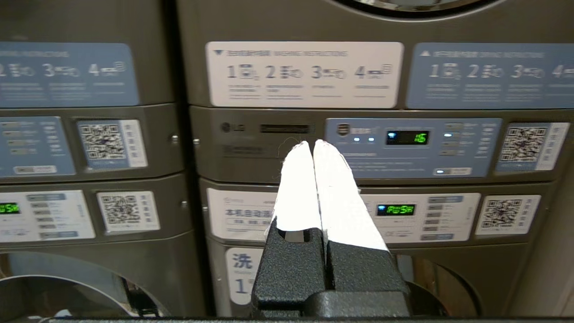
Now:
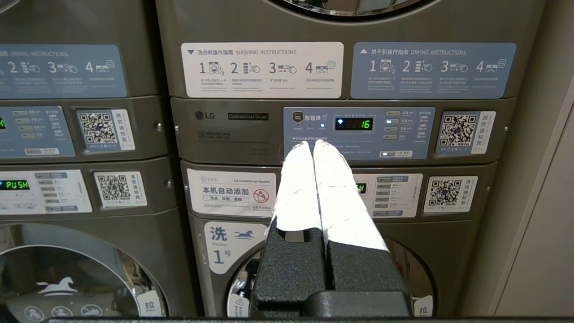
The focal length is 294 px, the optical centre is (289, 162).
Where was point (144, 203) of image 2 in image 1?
[156, 227]
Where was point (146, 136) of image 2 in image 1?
[159, 150]
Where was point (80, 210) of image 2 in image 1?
[81, 236]
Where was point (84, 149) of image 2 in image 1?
[86, 166]
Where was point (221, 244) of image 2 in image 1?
[245, 272]
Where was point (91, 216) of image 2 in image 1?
[92, 242]
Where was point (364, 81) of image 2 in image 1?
[423, 88]
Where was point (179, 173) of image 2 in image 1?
[196, 192]
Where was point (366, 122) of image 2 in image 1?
[420, 135]
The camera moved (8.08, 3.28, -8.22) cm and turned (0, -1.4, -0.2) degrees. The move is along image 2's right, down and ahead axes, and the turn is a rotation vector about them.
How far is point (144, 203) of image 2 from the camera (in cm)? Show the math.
In image 1: (156, 227)
Lens distortion: small
With the camera's turn undone = (156, 227) rotated by (0, 1.4, 0.2) degrees = (164, 226)
Disparity in y = 226 − 203 = 23 px
Pixels from centre = 226 − 162 = 64 px
Depth = (focal length × move down − pixels from centre × move ahead) ÷ disparity = (294 × 3.28 − 64 × (-8.22)) ÷ 23 = (964.32 − (-526.08)) ÷ 23 = 1490.4 ÷ 23 = 64.8 cm
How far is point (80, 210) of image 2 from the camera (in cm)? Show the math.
In image 1: (81, 236)
Lens distortion: small
With the camera's turn undone = (81, 236) rotated by (0, 1.4, 0.2) degrees = (91, 234)
Disparity in y = 234 − 210 = 24 px
Pixels from centre = 234 − 162 = 72 px
Depth = (focal length × move down − pixels from centre × move ahead) ÷ disparity = (294 × 3.28 − 72 × (-8.22)) ÷ 24 = (964.32 − (-591.84)) ÷ 24 = 1556.16 ÷ 24 = 64.8 cm
